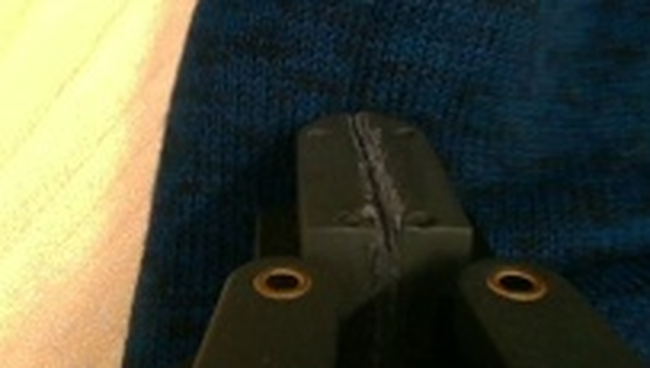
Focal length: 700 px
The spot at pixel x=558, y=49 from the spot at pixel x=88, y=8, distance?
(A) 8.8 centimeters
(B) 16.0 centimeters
A
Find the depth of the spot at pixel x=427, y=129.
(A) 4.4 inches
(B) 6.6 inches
A
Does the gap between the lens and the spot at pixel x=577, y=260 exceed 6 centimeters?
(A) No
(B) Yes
B
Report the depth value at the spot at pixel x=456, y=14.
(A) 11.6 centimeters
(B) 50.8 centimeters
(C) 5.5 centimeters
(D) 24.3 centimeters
A
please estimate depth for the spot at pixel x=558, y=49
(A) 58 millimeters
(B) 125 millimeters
B
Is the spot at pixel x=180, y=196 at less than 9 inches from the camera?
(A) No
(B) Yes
B
